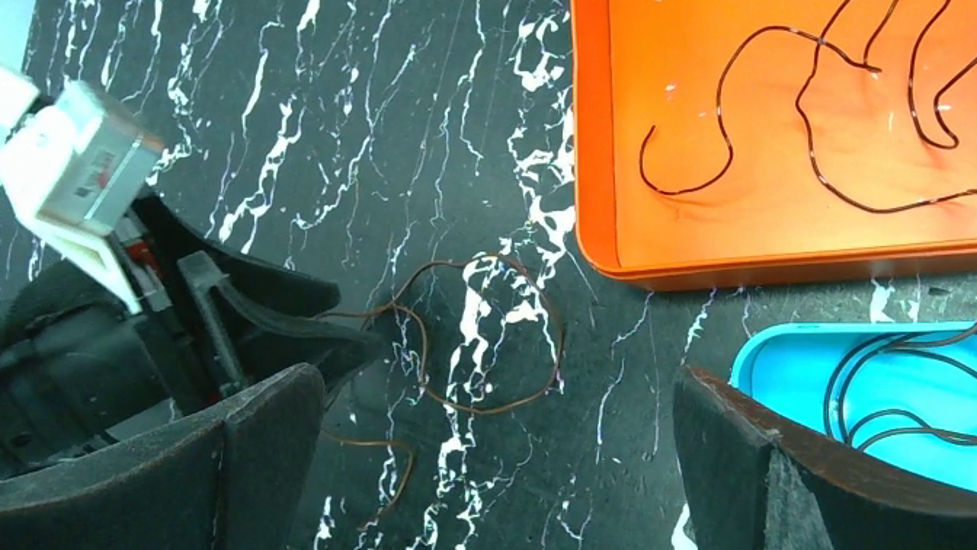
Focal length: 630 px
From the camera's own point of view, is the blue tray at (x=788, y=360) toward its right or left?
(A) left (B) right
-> (B)
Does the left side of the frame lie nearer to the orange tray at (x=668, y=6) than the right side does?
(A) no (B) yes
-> (A)
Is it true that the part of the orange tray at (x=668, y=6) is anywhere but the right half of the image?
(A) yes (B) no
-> (B)
